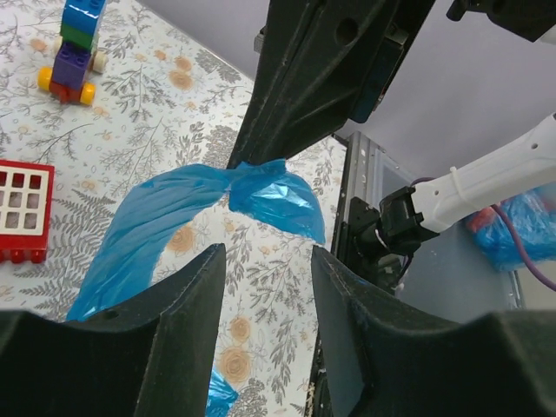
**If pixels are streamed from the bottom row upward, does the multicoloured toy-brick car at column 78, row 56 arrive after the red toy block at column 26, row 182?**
Yes.

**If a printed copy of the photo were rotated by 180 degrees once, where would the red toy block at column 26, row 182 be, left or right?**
Right.

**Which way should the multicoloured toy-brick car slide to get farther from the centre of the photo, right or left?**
Left.

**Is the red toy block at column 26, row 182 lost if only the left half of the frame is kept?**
No.

